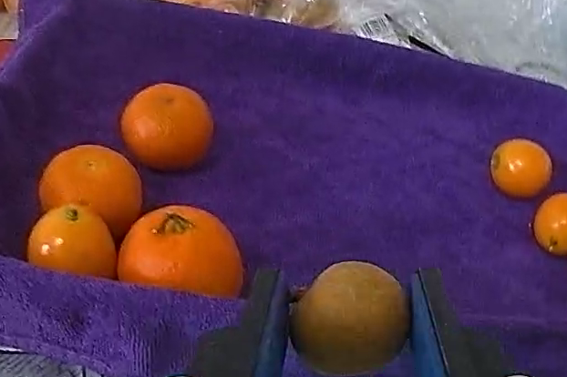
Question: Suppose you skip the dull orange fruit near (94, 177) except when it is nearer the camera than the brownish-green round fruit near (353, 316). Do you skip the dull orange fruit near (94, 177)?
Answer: yes

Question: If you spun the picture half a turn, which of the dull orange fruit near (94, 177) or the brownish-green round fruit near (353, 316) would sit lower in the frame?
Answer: the dull orange fruit

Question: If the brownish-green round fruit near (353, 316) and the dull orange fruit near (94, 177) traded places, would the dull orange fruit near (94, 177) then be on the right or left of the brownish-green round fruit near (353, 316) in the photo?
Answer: right

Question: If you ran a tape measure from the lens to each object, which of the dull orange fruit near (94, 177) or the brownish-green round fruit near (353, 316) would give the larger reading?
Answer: the dull orange fruit

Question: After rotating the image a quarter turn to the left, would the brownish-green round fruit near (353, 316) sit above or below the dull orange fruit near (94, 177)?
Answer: above

